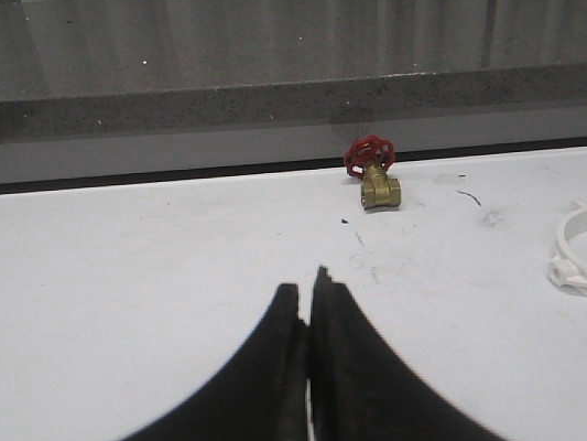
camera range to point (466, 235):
0.45 m.
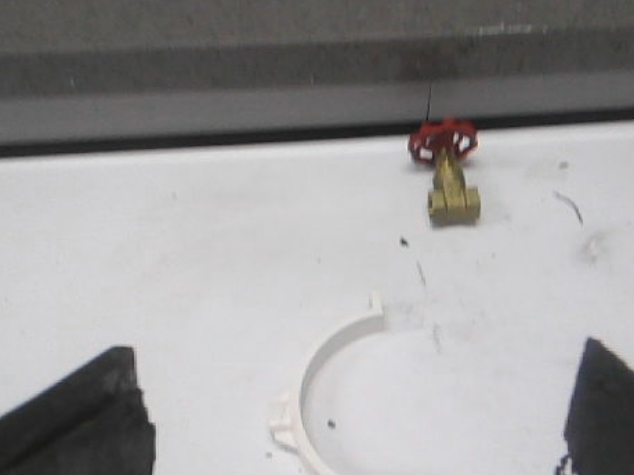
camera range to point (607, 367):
0.10 m.
